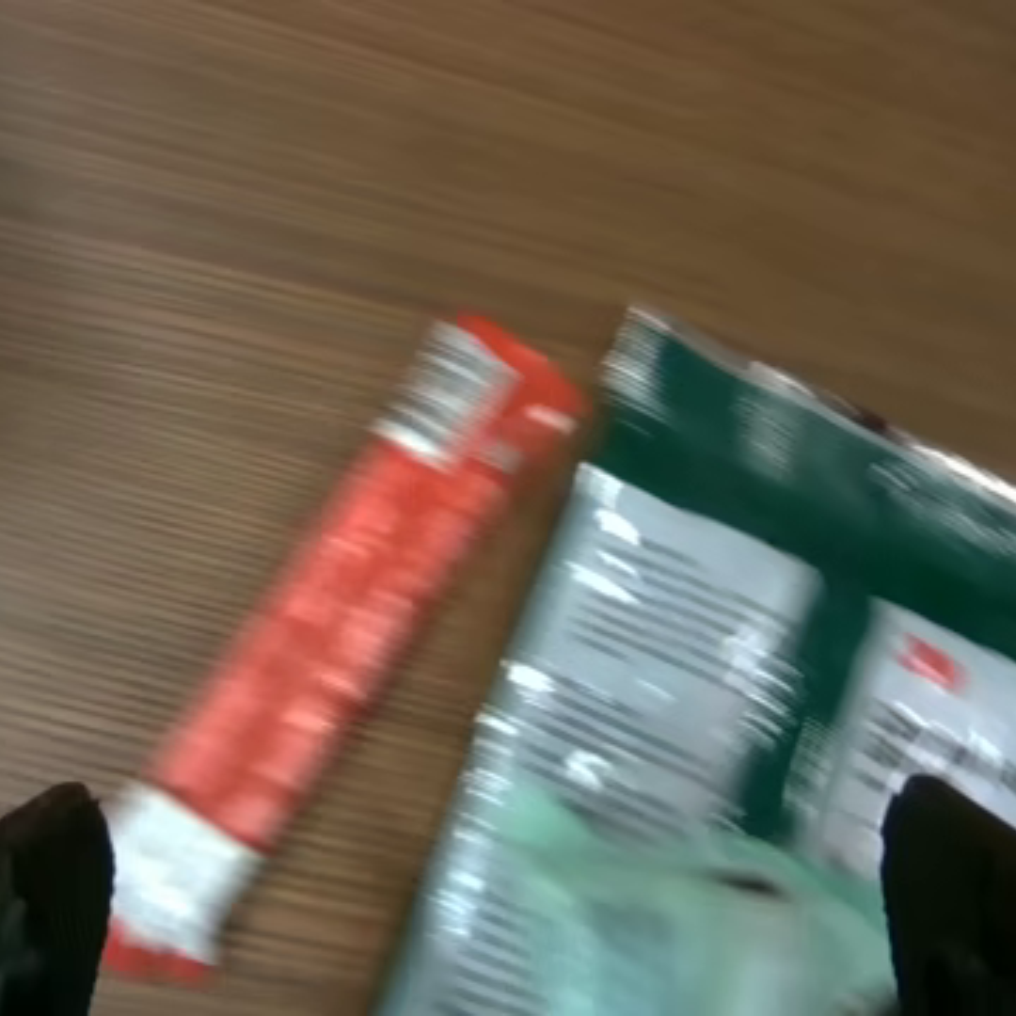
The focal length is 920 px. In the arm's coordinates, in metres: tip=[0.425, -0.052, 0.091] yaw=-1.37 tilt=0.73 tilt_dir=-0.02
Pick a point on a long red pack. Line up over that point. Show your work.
Long red pack: at (481, 419)
Spot straight below the gripper: (405, 790)
Error right in the image ≈ 0.015 m
Error up in the image ≈ 0.084 m
Image right, in the arm's axes = (cos(yaw), sin(yaw)) = (cos(-1.37), sin(-1.37)) = (0.199, -0.980)
Image up, in the arm's axes = (-sin(yaw), cos(yaw)) = (0.980, 0.199)
Move = error right · image right + error up · image up = 0.015 · (0.199, -0.980) + 0.084 · (0.980, 0.199) = (0.085, 0.002) m
Goal = tip + move = (0.425, -0.052) + (0.085, 0.002) = (0.510, -0.050) m
Length of the move = √(0.085² + 0.002²) = 0.085 m
Lined up before moving (within 0.02 m)? 0.085 ≥ 0.02, so no
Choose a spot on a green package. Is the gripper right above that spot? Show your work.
Green package: at (819, 616)
Spot straight below the gripper: (405, 790)
Error right in the image ≈ 0.096 m
Error up in the image ≈ 0.040 m
Image right, in the arm's axes = (cos(yaw), sin(yaw)) = (cos(-1.37), sin(-1.37)) = (0.199, -0.980)
Image up, in the arm's axes = (-sin(yaw), cos(yaw)) = (0.980, 0.199)
Move = error right · image right + error up · image up = 0.096 · (0.199, -0.980) + 0.040 · (0.980, 0.199) = (0.058, -0.086) m
Goal = tip + move = (0.425, -0.052) + (0.058, -0.086) = (0.483, -0.138) m
Length of the move = √(0.058² + (-0.086)²) = 0.104 m
Lined up (within 0.02 m)? 0.104 ≥ 0.02, so no
